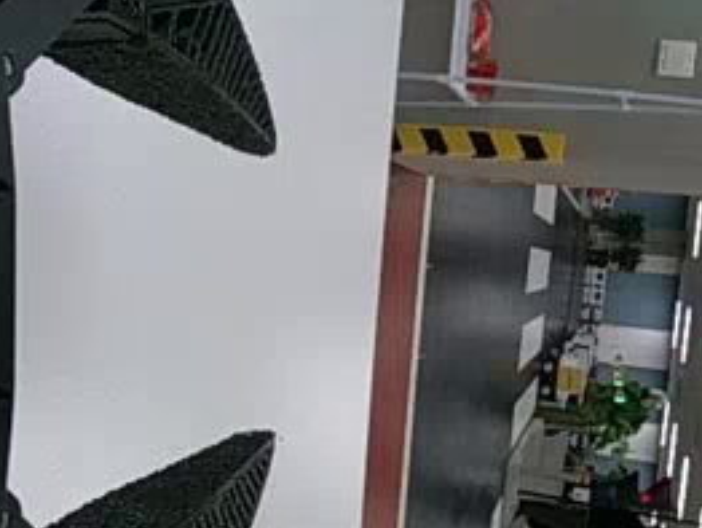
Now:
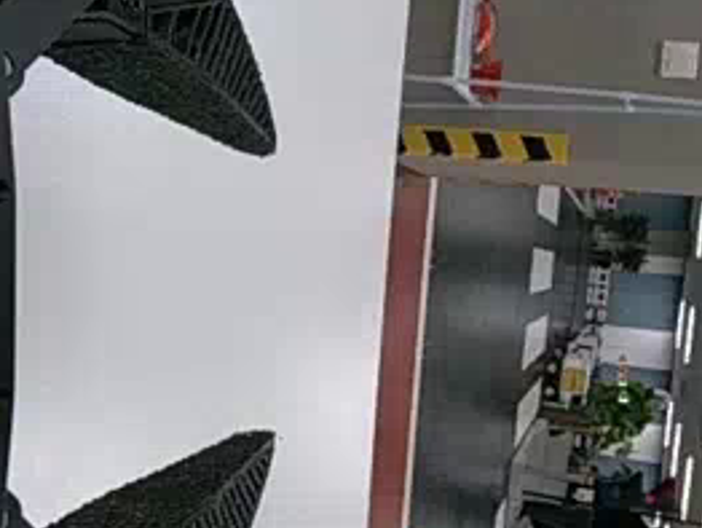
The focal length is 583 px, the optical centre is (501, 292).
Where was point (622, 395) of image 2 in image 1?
[619, 394]
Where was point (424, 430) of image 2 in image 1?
[420, 429]
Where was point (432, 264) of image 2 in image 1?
[428, 263]
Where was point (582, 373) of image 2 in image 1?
[579, 373]
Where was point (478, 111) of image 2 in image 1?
[474, 109]
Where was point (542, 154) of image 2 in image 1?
[538, 153]
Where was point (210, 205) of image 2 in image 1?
[197, 201]
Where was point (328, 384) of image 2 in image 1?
[320, 385]
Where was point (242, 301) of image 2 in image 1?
[230, 300]
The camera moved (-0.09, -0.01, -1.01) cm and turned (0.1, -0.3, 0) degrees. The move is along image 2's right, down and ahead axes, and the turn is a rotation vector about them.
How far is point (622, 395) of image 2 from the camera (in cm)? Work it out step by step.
In image 1: (619, 394)
Lens distortion: small
With the camera's turn undone = (619, 394) rotated by (-0.1, 0.3, 0) degrees = (622, 395)
Disparity in x = 622 - 622 = 0 px, too small to triangulate
Depth by eye ≈ 941.7 cm
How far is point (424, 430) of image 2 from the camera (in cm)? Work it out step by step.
In image 1: (420, 429)
Lens distortion: small
With the camera's turn undone = (420, 429) rotated by (-0.1, 0.3, 0) degrees = (423, 430)
Disparity in x = 423 - 424 = -1 px, too small to triangulate
Depth by eye ≈ 346.3 cm
